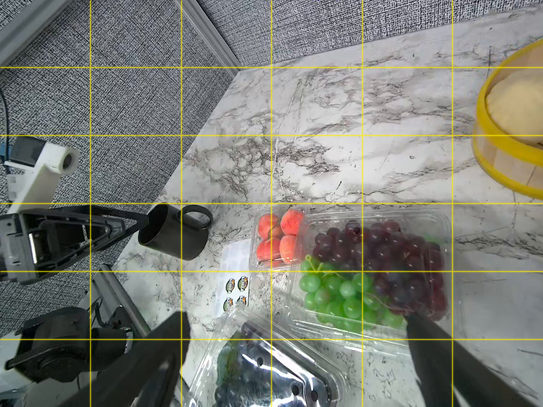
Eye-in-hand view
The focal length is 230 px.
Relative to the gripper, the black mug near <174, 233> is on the left.
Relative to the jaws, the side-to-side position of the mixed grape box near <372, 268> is 74 mm to the right.
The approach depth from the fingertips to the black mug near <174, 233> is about 297 mm.
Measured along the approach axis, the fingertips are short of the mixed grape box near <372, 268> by 117 mm.
